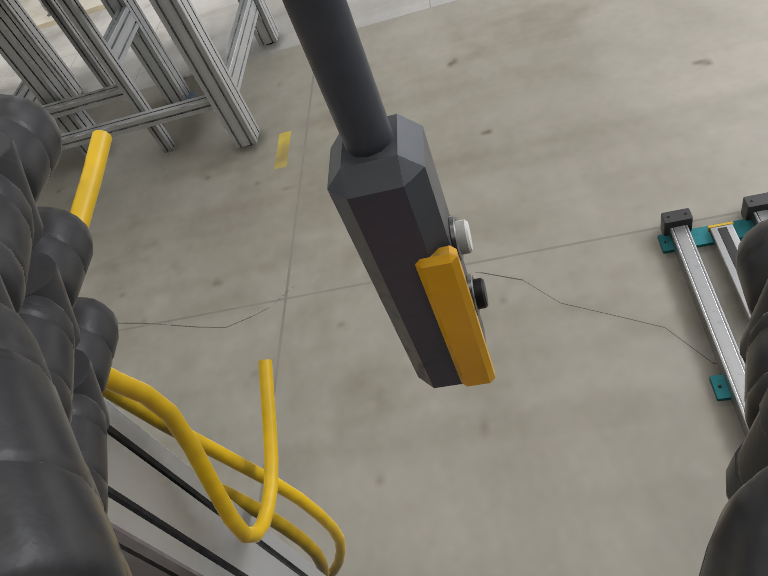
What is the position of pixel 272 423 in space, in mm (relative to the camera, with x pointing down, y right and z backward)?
(156, -128, -748)

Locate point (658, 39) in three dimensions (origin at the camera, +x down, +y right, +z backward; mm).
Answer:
(-858, 948, -2250)

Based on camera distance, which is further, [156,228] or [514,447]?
[156,228]

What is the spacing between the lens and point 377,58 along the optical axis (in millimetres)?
2703

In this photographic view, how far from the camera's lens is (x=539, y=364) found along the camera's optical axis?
1.606m

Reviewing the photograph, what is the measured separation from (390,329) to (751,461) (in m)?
1.718

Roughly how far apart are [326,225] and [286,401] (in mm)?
651

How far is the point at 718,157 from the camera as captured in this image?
6.061 ft

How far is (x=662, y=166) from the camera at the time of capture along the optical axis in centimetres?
188.7

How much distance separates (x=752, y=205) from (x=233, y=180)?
1.720 meters

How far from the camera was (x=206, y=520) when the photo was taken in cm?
65.4

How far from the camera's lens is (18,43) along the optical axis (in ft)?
8.004

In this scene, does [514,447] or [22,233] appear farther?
[514,447]

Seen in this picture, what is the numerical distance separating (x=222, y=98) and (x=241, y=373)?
1.092m

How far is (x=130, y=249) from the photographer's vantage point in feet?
7.815

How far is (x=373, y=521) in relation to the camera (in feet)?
4.858

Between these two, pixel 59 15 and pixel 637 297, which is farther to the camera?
pixel 59 15

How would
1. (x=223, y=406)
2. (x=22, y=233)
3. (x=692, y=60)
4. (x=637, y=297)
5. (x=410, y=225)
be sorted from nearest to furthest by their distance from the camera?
(x=22, y=233)
(x=410, y=225)
(x=637, y=297)
(x=223, y=406)
(x=692, y=60)

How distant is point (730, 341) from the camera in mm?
1457

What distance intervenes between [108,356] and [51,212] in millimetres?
32

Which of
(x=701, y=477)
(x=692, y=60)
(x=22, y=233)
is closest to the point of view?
(x=22, y=233)

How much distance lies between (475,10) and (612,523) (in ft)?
7.035

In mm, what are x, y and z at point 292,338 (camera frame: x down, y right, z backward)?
(147, -266, -1890)
